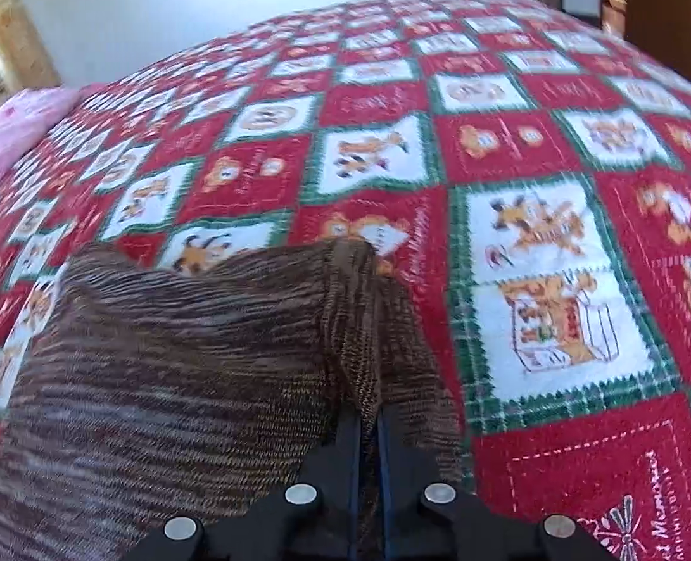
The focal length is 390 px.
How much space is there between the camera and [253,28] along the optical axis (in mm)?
884

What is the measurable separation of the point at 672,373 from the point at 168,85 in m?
0.805

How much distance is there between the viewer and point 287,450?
11.2 centimetres

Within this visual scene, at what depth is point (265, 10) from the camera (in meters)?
1.575

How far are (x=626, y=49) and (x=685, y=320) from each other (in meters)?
0.499

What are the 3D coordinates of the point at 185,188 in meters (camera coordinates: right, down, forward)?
(-0.124, -0.073, 0.278)

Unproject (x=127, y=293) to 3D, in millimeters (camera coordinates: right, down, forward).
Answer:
(-110, 4, 173)

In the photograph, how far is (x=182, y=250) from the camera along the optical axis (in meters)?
0.229

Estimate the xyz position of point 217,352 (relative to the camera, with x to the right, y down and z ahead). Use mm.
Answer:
(-48, 26, 136)

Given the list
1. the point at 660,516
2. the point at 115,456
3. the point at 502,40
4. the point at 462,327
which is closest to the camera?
the point at 660,516

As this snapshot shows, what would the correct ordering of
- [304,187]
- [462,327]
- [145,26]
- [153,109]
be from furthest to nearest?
1. [145,26]
2. [153,109]
3. [304,187]
4. [462,327]

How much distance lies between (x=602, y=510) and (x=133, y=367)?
18.1cm

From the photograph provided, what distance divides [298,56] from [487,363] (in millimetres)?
519

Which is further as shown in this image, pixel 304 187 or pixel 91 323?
pixel 304 187

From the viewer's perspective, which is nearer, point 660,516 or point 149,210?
point 660,516

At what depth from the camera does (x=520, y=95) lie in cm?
28.1

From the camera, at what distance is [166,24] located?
61.16 inches

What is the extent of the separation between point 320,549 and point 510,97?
334 millimetres

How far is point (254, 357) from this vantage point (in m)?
0.131

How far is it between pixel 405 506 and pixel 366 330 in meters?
0.064

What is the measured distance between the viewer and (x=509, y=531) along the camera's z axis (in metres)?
0.058

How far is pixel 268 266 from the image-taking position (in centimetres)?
15.3

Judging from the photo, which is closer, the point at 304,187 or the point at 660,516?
the point at 660,516
